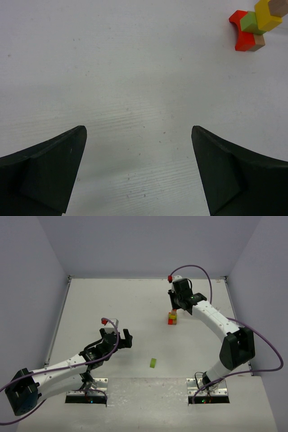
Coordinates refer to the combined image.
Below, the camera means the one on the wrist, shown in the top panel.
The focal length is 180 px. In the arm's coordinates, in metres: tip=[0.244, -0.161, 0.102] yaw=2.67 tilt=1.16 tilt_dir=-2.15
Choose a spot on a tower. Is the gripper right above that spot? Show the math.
Tower: pixel (253, 29)
Where the gripper would land: (121, 148)
Error right in the image ≈ 0.235 m
Error up in the image ≈ 0.223 m
Image right, in the arm's axes = (cos(yaw), sin(yaw)) = (cos(2.67), sin(2.67)) = (-0.891, 0.454)
Image up, in the arm's axes = (-sin(yaw), cos(yaw)) = (-0.454, -0.891)
Move = error right * image right + error up * image up = 0.235 * (-0.891, 0.454) + 0.223 * (-0.454, -0.891) = (-0.311, -0.092) m
Target = tip + move = (0.244, -0.161) + (-0.311, -0.092) = (-0.067, -0.253) m
Distance to move = sqrt((-0.311)^2 + (-0.092)^2) = 0.324 m
Lined up (within 0.02 m)? 0.324 >= 0.02, so no
